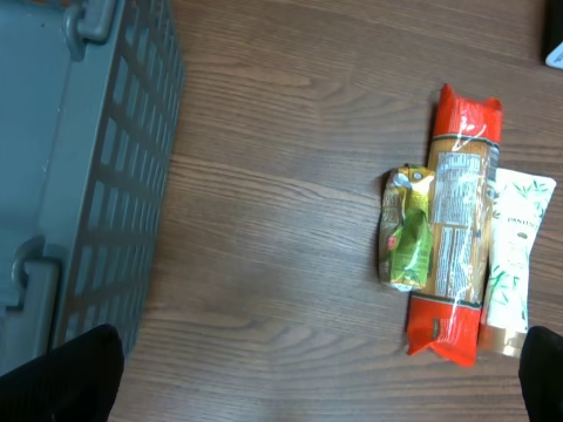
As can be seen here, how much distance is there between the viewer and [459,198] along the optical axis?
398 millimetres

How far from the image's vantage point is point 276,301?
1.401ft

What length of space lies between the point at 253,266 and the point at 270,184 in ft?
0.310

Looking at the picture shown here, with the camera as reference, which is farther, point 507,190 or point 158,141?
point 507,190

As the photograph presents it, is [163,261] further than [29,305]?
Yes

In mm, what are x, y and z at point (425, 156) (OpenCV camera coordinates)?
(173, -66, 444)

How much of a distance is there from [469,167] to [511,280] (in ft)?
0.429

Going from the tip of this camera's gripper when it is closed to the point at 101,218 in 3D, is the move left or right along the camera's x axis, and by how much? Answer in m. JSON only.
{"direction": "left", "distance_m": 0.107}

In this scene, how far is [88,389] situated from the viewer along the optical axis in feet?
0.289

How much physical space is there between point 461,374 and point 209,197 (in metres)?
0.354

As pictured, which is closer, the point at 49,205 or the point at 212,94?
the point at 49,205

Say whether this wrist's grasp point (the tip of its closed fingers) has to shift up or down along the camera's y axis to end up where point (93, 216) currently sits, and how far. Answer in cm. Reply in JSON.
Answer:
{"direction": "up", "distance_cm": 3.1}

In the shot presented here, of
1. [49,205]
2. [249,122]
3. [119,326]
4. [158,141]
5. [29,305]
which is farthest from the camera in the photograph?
[249,122]

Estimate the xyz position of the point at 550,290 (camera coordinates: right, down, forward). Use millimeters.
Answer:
(326, 96, 429)

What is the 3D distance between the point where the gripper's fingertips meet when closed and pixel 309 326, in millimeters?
344

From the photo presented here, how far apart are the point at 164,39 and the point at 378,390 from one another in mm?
407

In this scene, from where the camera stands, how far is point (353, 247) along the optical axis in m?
0.433

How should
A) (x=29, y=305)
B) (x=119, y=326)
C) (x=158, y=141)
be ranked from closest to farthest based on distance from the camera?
(x=29, y=305)
(x=119, y=326)
(x=158, y=141)

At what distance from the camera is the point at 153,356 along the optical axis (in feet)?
1.384

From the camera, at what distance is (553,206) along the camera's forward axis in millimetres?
439

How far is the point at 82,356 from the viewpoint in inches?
3.38

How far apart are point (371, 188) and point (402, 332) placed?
17.0 centimetres

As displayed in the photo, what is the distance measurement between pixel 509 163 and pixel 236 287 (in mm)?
360

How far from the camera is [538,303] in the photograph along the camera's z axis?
428mm

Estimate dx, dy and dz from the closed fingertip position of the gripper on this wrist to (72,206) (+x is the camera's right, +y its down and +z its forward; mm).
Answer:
(-100, -36, 83)

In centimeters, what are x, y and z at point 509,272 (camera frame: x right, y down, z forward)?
(24.7, 6.7, 38.9)

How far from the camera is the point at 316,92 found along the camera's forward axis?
1.474 feet
